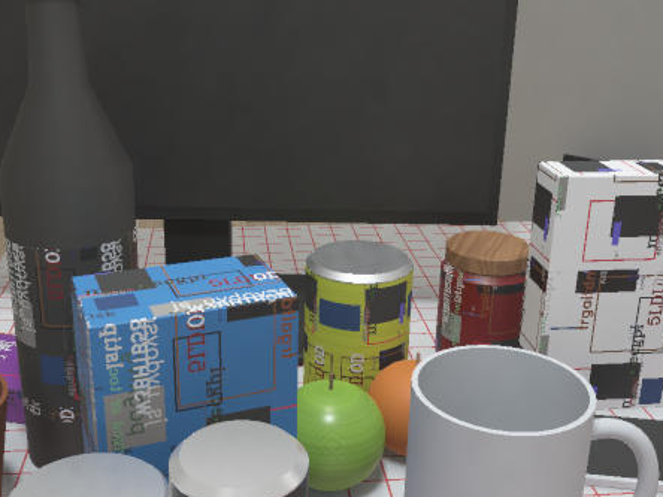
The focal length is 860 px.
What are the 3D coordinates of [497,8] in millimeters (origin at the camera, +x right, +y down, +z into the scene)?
(126, -183, 654)

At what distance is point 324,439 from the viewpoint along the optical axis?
49.1cm

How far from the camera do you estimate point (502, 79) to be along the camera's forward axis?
0.673m

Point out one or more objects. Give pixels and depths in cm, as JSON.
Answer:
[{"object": "box", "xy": [611, 272], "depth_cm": 58.3}, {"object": "mug", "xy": [505, 482], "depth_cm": 39.7}]

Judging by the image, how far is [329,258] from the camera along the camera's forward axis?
583 mm

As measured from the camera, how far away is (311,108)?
67.8cm

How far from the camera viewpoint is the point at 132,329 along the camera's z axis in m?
0.382

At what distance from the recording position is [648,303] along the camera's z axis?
0.595 metres

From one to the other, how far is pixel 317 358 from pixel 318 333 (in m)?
0.020

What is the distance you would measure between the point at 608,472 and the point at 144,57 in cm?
44.5

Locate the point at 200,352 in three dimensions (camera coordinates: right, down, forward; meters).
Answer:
(-0.061, 0.049, 0.400)

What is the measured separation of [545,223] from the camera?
57.8cm

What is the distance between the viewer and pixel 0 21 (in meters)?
0.651
